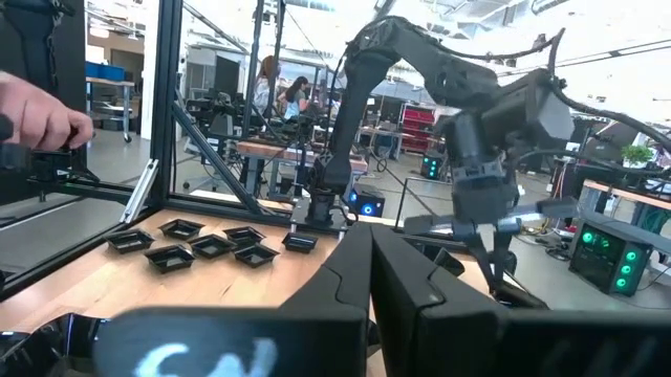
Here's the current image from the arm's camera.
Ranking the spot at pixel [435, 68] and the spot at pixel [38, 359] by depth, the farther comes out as the spot at pixel [435, 68].
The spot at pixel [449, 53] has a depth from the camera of 43 cm.
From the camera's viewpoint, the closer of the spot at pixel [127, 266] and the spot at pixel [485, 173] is the spot at pixel [485, 173].
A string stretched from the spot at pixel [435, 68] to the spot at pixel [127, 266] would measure 49 cm.
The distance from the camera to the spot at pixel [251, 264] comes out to 52 cm.
